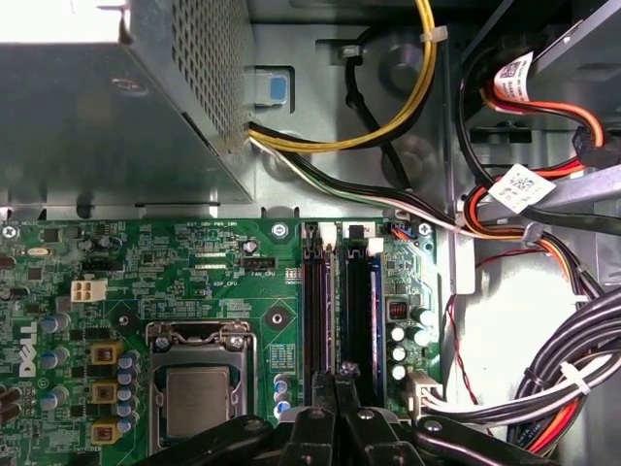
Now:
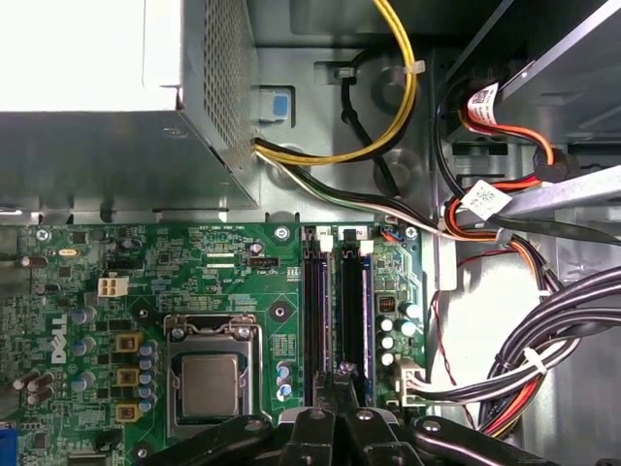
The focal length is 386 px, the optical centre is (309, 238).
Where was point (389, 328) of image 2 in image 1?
[400, 337]
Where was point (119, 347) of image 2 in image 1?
[95, 358]
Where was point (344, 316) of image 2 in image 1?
[350, 324]
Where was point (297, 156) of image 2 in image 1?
[296, 142]
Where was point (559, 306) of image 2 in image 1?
[601, 315]
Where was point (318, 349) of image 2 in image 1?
[320, 361]
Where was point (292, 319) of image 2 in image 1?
[291, 327]
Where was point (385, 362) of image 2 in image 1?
[397, 376]
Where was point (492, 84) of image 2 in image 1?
[525, 55]
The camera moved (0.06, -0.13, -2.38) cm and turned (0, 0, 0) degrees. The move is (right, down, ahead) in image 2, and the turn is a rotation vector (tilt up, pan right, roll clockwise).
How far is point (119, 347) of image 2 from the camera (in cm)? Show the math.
Match in image 1: (95, 358)
Lens distortion: small
Without the rotation = (95, 358) rotated by (0, 0, 0) degrees = (95, 358)
Parallax in x = 95 - 119 = -24 px
Pixels from centre = 95 - 309 = -214 px
Depth = (focal length * move right - pixels from centre * move ahead) / parallax = (386 * 0.06 - (-214) * (-2.38)) / (-24) = (23.16 - 509.32) / (-24) = -486.16 / (-24) = 20.3 cm
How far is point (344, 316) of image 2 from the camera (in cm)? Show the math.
Match in image 1: (350, 324)
Lens distortion: small
Without the rotation = (350, 324) rotated by (0, 0, 0) degrees = (350, 324)
Parallax in y = 324 - 316 = 8 px, too small to triangulate
Estimated depth: about 20.7 cm
